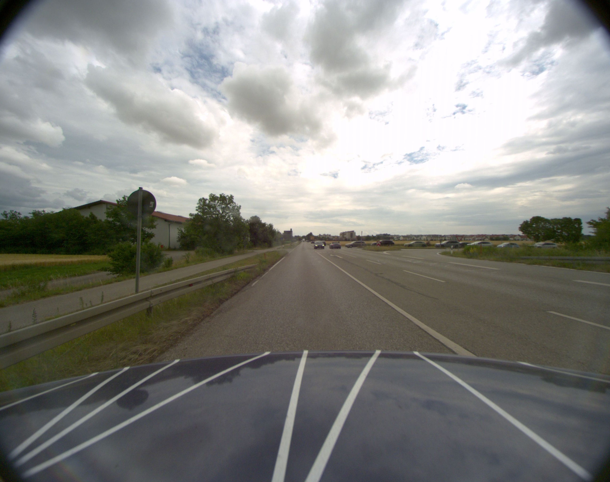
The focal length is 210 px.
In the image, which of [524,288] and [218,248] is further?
[218,248]

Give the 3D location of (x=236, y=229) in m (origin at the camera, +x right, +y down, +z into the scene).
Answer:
(-9.66, -2.00, 29.78)

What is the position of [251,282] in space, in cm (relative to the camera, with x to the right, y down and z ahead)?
(-222, 158, 866)

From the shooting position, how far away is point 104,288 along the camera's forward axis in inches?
356

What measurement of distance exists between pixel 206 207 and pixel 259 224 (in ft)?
81.9

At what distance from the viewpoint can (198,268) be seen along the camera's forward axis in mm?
15372

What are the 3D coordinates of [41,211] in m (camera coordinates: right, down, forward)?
(-42.20, -5.10, 34.14)

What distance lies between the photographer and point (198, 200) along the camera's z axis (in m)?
28.9

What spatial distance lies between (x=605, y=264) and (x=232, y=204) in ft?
105

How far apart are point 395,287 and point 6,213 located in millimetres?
90906

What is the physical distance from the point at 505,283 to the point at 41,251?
4832 centimetres

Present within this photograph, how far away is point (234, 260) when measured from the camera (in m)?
20.3

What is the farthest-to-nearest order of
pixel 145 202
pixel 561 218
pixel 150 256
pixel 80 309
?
pixel 561 218 > pixel 150 256 > pixel 80 309 > pixel 145 202

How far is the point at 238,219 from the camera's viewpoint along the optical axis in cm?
3009

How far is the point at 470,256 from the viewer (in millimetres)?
16611

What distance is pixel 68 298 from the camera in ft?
24.8

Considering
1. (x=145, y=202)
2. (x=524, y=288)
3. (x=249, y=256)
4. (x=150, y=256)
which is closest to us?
(x=145, y=202)

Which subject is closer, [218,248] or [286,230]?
[218,248]

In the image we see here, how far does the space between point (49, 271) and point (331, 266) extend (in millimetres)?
21321

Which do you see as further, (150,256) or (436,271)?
(150,256)

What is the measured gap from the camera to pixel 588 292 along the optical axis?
19.7 ft

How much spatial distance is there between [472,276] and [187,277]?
526 inches

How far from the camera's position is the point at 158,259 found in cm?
1320
